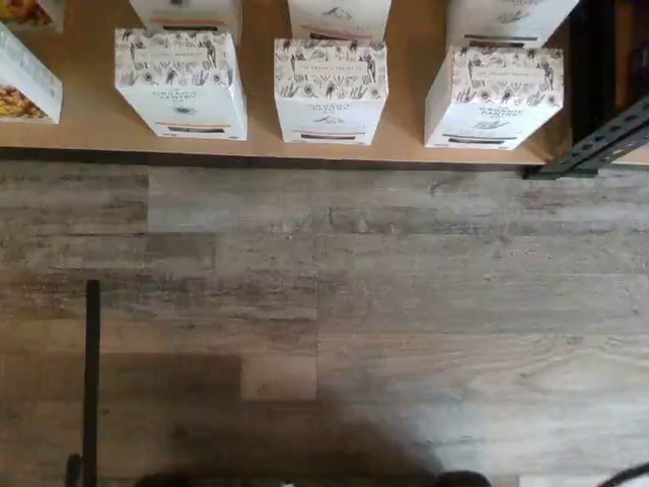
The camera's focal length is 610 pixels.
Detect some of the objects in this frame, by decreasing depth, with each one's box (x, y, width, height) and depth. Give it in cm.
- white patterned box: [0, 23, 63, 101], 74.4 cm
- black metal shelf frame: [526, 0, 123, 180], 69.9 cm
- white patterned box: [425, 48, 139, 102], 65.5 cm
- white patterned box: [275, 40, 113, 105], 65.4 cm
- white patterned box: [115, 29, 132, 111], 65.2 cm

